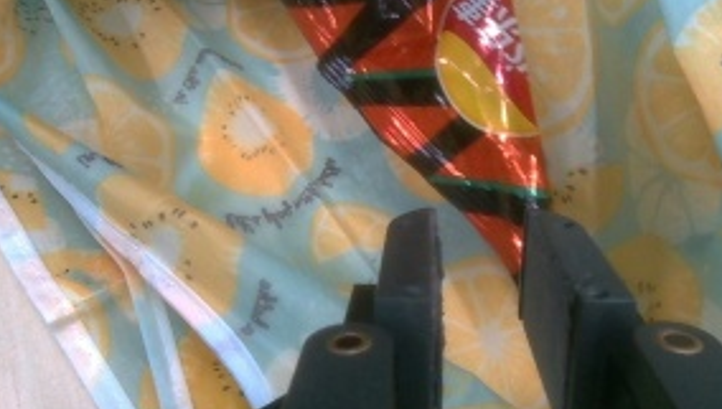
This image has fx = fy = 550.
Input: Verify: the point at (x=11, y=339) has smaller depth from the camera than the point at (x=250, y=308). True or false?
Output: False
Input: Depth estimate for the point at (x=374, y=387), please. Round it.
Output: 6 centimeters
Input: Would you say the point at (x=420, y=143) lies more than 7 centimeters from where the camera is? True or false?
Output: True
Input: Estimate how far from the lens the point at (x=102, y=285) is. Round it.
Output: 16 centimeters
